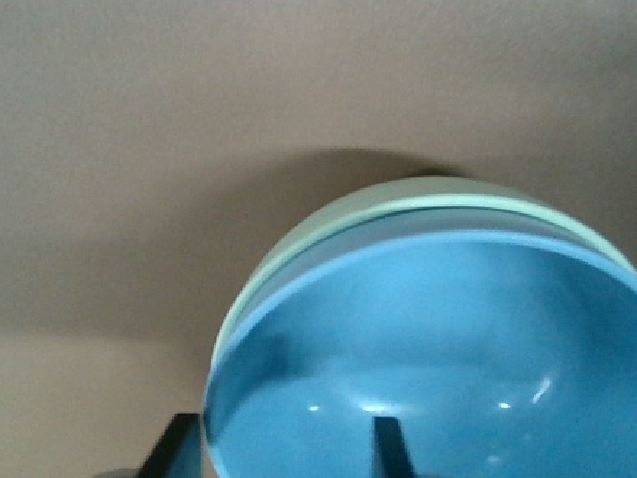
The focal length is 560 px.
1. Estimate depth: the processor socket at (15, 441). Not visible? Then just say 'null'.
null
2. What distance separates pixel (325, 462) from the camera?
Depth: 19.6 cm.
3. Find a pale green bowl. Give the pixel, then the depth in centimetres. Not visible? Then just say 'null'.
(330, 225), 14.5 cm
4. Depth reading at pixel (34, 455)?
The depth is 25.8 cm.
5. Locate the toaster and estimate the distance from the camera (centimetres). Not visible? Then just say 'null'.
null
